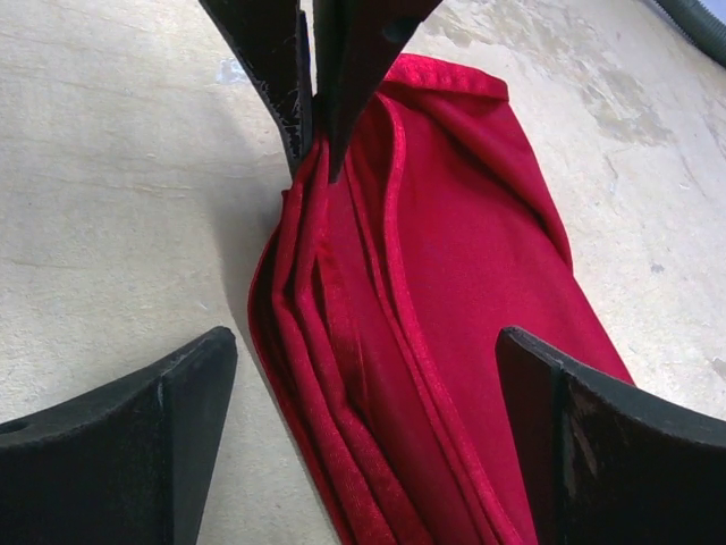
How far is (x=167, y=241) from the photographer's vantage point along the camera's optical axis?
0.544ft

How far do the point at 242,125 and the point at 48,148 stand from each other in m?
0.070

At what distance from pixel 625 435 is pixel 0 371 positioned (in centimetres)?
14.7

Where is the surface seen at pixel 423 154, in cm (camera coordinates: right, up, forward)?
(2.7, 5.1, 21.6)

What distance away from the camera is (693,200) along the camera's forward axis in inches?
12.21

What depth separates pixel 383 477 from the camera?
14.7 centimetres

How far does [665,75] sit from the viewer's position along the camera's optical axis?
0.393 metres

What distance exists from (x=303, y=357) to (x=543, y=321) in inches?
4.00

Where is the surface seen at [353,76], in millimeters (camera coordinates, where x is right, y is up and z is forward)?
(-2, 50, 127)

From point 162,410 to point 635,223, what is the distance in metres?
0.267

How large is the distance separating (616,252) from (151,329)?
0.735 feet

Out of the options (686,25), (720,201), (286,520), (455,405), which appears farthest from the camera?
(686,25)

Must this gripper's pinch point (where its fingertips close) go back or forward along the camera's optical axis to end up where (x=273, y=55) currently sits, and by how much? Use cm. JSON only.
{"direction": "back", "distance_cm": 3.5}

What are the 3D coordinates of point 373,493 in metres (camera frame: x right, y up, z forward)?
(0.003, -0.066, 0.146)

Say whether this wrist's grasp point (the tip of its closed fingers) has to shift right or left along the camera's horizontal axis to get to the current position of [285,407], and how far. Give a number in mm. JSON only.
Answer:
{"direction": "left", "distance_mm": 24}

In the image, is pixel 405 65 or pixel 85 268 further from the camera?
pixel 405 65

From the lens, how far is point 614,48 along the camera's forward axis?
0.381 m

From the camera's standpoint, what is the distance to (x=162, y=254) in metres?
0.163

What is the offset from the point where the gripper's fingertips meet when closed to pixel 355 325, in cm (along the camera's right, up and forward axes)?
(-0.3, 0.0, 1.4)

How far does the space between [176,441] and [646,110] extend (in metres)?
0.377

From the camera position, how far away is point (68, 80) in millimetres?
183

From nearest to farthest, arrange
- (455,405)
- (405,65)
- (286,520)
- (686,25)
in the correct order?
(286,520)
(455,405)
(405,65)
(686,25)

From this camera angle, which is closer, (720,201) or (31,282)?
(31,282)

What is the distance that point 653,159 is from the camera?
1.042ft

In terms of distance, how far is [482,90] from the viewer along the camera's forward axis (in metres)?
0.236

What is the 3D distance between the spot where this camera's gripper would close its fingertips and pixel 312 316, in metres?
0.020
